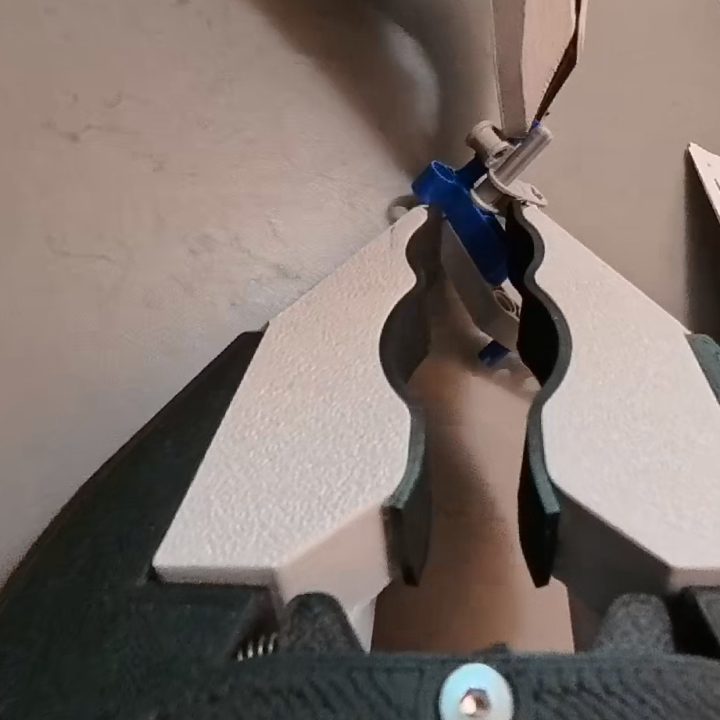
Q: the depth at pixel x=413, y=693 in mm?
A: 55 millimeters.
Q: Estimate how far from the lens pixel x=480, y=700 is. Measure in mm.
A: 56 millimeters.
Q: Is the separation between pixel x=169, y=498 and the camera under 100 millimeters? Reply YES or NO.
A: YES.
Q: how far away is pixel x=480, y=700 from pixel x=413, y=693
Measure in mm.
A: 6 millimeters.
Q: Identify the one closer to the camera: pixel x=357, y=9 or pixel x=130, y=651.
A: Pixel x=130, y=651.
